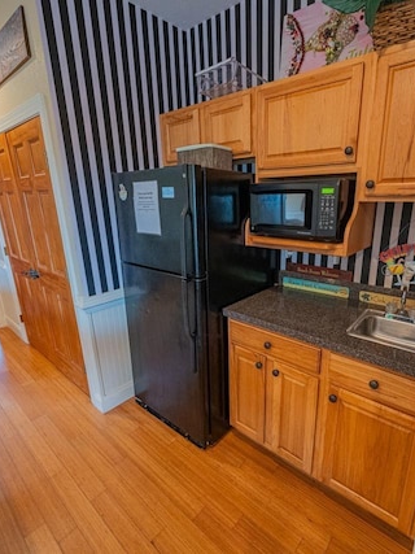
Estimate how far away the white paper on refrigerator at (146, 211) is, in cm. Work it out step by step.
Edges: (144, 180), (148, 234)
True size ≈ 30.2 cm
Size in the image = √((148 − 144)² + (234 − 180)²) = 54 px
Focal length ≈ 290 px
Distance = focal length × true size / size in the image = 290 × 30.2 / 54 = 162.2 cm
